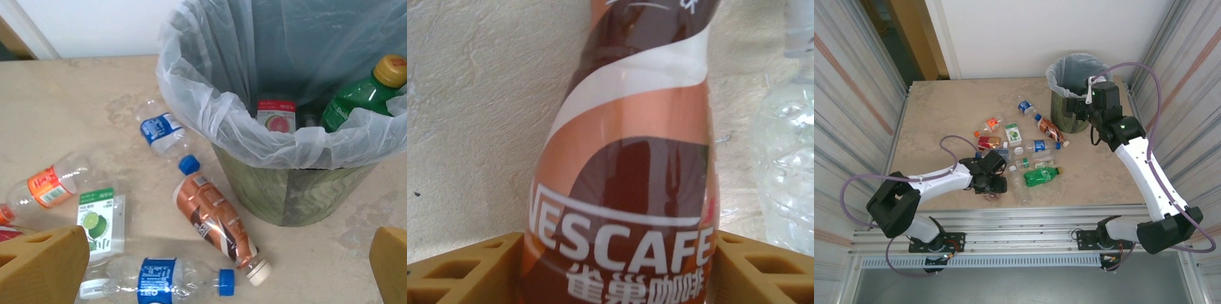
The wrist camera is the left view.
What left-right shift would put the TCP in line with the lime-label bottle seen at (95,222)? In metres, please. 0.188 m to the left
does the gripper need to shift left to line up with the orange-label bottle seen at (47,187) yes
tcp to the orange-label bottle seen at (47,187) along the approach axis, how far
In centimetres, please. approx. 27.1 cm
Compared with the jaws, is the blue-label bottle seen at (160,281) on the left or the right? left
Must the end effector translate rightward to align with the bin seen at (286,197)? yes
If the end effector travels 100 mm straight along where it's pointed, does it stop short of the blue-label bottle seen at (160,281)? yes
